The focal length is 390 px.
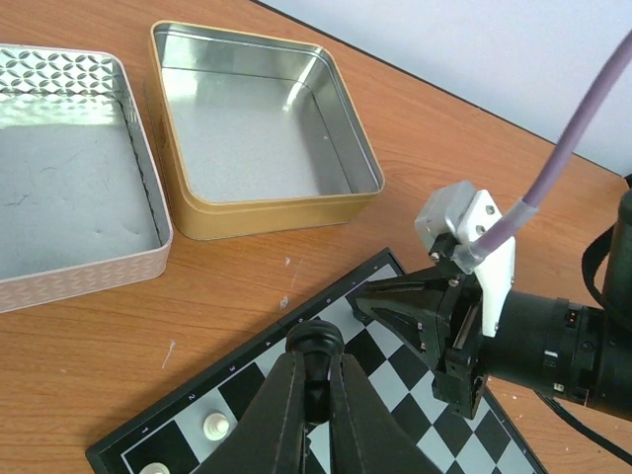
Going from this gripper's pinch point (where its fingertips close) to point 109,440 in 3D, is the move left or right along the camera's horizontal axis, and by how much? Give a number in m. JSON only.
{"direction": "left", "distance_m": 0.119}

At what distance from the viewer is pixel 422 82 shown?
22.58 inches

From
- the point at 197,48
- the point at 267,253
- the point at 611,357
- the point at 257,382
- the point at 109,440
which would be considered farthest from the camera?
the point at 197,48

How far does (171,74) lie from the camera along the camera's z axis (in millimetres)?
369

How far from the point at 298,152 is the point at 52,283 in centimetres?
25.2

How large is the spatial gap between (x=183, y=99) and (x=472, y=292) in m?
0.306

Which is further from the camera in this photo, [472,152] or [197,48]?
[472,152]

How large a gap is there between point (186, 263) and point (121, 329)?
6.6 cm

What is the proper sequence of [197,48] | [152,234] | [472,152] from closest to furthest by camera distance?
[152,234], [197,48], [472,152]

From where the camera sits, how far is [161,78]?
11.70 inches

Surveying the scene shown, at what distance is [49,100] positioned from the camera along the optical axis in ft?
1.006

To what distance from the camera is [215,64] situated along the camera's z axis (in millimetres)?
385

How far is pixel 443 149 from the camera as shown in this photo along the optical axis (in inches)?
20.61

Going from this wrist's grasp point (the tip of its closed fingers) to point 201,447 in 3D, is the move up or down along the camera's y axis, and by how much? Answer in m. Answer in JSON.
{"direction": "down", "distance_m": 0.095}

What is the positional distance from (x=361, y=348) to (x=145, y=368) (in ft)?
0.537

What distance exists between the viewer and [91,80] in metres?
0.312

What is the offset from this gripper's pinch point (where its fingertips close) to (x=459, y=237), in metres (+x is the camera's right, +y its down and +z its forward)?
(0.076, -0.035, 0.108)

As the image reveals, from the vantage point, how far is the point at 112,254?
0.911 ft

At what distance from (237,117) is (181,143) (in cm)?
6.9

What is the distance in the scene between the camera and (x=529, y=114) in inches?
26.32

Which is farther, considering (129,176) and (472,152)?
(472,152)

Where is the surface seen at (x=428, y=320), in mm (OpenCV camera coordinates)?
(73, 52, 243)

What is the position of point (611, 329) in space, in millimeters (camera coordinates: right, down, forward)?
(158, 48, 202)

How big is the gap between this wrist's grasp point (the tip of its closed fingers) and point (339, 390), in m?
0.021

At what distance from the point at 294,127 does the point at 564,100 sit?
50.4 cm

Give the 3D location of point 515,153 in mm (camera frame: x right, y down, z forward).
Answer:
(320, -133, 604)
